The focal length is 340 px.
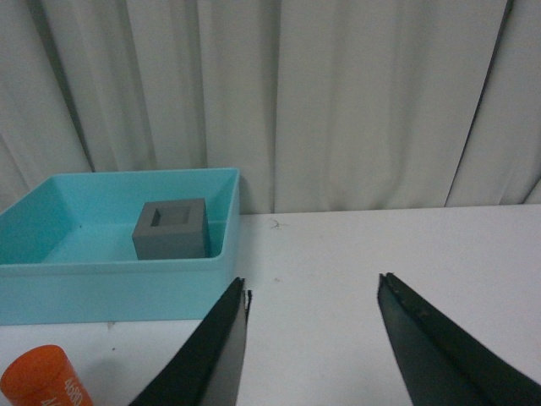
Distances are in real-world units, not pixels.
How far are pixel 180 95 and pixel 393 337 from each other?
0.480m

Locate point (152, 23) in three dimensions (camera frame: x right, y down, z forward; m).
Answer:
(-0.156, -0.241, 0.438)

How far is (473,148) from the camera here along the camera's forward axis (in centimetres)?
54.9

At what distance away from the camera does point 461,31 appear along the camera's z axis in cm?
45.0

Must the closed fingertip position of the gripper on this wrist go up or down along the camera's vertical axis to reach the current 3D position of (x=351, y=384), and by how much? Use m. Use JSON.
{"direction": "down", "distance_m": 0.158}

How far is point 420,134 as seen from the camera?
536 millimetres

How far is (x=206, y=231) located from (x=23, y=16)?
374 millimetres

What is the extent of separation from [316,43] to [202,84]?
170 millimetres

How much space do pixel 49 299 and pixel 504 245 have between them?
25.24 inches

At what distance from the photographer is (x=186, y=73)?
482 mm

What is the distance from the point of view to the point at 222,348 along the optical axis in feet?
0.234

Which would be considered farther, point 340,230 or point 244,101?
point 340,230

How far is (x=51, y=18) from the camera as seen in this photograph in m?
0.461

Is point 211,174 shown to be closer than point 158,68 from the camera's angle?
No

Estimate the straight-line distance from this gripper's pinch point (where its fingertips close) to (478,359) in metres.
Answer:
0.048

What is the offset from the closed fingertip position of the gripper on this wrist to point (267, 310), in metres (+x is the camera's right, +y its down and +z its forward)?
(-0.013, 0.109, 0.326)

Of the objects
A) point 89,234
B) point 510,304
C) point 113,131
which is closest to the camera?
point 510,304

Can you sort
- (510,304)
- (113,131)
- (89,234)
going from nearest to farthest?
(510,304)
(113,131)
(89,234)

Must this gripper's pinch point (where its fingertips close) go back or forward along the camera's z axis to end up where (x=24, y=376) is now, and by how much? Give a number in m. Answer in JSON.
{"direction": "forward", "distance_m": 0.174}

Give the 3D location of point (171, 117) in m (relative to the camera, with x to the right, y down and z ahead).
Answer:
(-0.153, -0.137, 0.513)

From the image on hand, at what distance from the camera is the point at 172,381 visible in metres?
0.063

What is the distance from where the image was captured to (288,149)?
1.792ft

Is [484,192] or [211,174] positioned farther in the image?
[484,192]

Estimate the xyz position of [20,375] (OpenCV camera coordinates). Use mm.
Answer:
(-206, 139, 274)

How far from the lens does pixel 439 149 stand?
21.70 inches

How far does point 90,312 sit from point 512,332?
0.501m

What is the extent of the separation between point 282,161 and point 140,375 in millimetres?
362
